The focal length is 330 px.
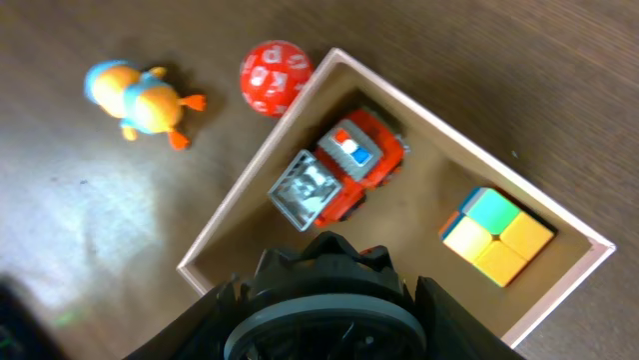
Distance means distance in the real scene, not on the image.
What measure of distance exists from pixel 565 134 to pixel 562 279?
0.137 meters

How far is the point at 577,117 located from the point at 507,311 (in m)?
0.166

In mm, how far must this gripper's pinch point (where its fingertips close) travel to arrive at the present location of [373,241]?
207

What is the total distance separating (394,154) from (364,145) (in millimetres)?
33

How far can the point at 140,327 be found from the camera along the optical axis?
36.7 cm

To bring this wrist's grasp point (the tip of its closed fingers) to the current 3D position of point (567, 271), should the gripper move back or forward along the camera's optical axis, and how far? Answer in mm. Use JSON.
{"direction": "forward", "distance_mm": 78}

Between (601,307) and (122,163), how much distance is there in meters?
0.478

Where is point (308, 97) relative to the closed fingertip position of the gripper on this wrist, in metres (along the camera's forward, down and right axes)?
(0.117, -0.088, -0.005)

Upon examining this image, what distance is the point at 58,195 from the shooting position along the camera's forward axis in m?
0.403

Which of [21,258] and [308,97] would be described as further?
[21,258]

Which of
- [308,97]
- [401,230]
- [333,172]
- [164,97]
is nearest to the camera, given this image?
[308,97]

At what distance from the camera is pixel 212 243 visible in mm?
245

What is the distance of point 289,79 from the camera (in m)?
0.263

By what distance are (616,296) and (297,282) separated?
0.291 metres

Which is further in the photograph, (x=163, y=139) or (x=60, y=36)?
(x=60, y=36)

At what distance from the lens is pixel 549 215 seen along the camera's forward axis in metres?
0.194

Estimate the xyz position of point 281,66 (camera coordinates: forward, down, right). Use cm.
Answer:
(25.9, -9.0, -2.8)

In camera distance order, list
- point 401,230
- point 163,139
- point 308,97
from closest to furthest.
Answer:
1. point 308,97
2. point 401,230
3. point 163,139

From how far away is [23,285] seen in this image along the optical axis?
41.9cm

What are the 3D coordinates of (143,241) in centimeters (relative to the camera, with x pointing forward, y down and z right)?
(36.7, 7.1, -19.7)

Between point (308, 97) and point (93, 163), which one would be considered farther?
point (93, 163)

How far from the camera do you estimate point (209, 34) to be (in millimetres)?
345

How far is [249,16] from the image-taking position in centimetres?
33.2

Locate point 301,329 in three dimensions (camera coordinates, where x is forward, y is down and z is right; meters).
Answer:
(0.077, 0.036, -0.004)

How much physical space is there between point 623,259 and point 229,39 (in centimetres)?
39.6

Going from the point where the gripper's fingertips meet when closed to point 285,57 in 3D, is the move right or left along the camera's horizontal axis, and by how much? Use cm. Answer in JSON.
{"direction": "left", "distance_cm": 2.5}

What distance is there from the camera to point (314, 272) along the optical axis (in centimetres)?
8.3
